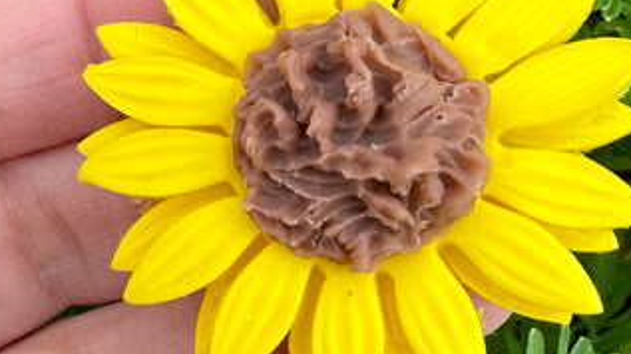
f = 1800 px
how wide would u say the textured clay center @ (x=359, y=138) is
2.8cm, roughly.
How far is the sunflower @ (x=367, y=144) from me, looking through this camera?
It's roughly 19.7cm from the lens.
